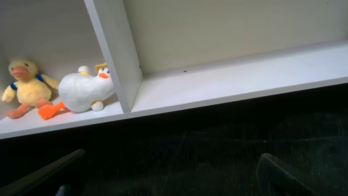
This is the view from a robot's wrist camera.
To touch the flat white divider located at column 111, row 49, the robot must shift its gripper 10cm left, 1cm up and 21cm forward.
